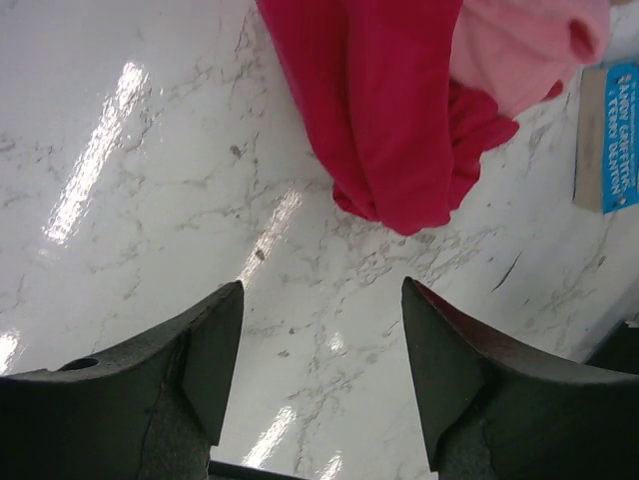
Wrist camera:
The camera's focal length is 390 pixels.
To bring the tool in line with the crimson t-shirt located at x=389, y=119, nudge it right.
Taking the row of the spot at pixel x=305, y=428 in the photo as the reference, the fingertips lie above it.
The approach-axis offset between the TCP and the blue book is 21 cm.
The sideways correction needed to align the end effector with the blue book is 25 cm to the right.
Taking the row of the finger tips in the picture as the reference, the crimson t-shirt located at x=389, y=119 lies above it.
